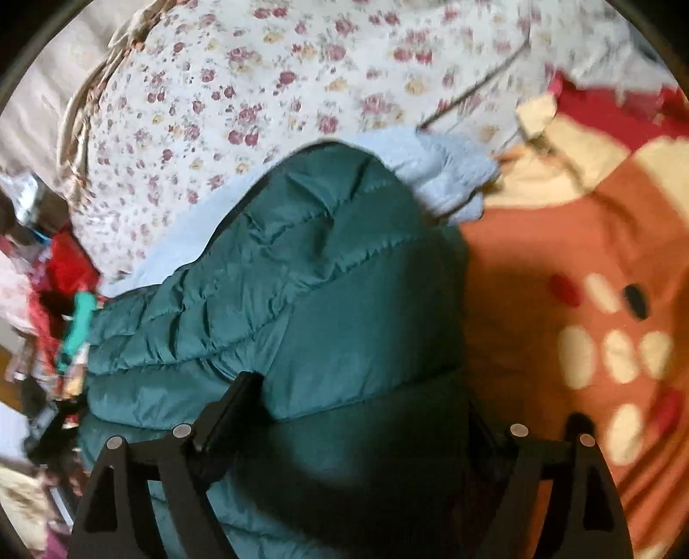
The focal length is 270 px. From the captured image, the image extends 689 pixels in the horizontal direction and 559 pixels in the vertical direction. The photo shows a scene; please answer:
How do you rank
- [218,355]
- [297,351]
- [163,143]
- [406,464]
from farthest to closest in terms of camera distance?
1. [163,143]
2. [218,355]
3. [297,351]
4. [406,464]

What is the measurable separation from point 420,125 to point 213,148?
12.07 inches

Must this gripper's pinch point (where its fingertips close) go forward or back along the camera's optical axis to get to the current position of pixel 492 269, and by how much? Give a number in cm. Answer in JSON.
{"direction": "forward", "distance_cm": 4.5}

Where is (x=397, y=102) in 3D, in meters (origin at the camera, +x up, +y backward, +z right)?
(0.240, -0.245, 0.061)

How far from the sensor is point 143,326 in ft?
0.527

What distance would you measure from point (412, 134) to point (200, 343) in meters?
0.272

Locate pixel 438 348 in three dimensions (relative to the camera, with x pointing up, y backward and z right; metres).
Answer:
(-0.014, -0.077, 0.028)

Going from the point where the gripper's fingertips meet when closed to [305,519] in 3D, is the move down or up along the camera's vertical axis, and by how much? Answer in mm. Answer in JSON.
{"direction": "down", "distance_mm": 24}

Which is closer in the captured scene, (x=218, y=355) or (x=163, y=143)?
(x=218, y=355)

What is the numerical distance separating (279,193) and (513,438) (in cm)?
15.3

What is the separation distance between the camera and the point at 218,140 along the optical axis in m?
0.315

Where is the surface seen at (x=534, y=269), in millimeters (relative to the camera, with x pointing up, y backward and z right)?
(26, -160, 139)

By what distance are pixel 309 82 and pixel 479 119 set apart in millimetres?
223

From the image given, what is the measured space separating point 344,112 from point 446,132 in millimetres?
127

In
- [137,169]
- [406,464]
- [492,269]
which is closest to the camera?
[406,464]

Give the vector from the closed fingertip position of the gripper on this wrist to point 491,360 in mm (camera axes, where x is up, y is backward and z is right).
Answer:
(3, -9, 85)

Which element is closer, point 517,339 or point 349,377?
point 349,377

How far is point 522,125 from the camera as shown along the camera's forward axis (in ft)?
0.666

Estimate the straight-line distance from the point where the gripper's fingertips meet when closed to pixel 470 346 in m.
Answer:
0.079

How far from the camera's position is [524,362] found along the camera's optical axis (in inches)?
5.04

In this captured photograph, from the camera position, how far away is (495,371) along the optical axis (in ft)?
0.438

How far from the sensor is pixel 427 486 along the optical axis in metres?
0.056

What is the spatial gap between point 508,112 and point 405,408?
348mm

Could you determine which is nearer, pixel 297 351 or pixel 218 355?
pixel 297 351

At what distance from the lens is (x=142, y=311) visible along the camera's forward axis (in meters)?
0.188

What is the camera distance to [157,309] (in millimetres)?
167

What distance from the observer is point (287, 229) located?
0.124m
